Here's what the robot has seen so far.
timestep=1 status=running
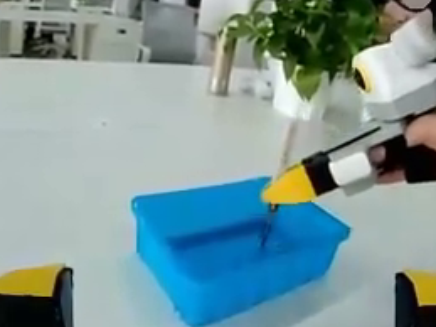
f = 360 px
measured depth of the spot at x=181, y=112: 73.1 centimeters.
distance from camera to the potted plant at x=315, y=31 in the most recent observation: 66.5 centimeters.
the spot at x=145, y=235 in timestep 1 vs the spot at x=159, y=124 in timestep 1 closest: The spot at x=145, y=235 in timestep 1.
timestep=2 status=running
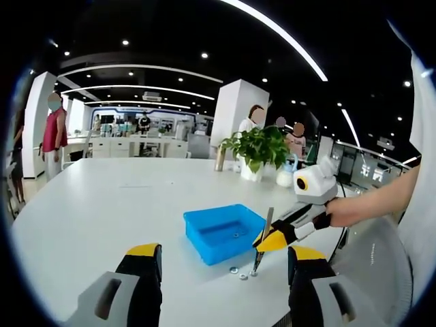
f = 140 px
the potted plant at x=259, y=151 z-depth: 72.7 centimeters.
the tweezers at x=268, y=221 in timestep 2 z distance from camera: 22.0 centimeters.
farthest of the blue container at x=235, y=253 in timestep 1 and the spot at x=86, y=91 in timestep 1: The spot at x=86, y=91 in timestep 1.
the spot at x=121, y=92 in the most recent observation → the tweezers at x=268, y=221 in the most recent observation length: 575.4 centimeters.
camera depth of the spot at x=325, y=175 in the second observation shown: 20.4 centimeters.
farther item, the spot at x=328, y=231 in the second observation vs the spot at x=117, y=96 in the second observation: The spot at x=117, y=96 in the second observation.
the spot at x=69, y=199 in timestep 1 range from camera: 38.2 centimeters.
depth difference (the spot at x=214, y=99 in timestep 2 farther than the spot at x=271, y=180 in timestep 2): 378.3 centimeters.
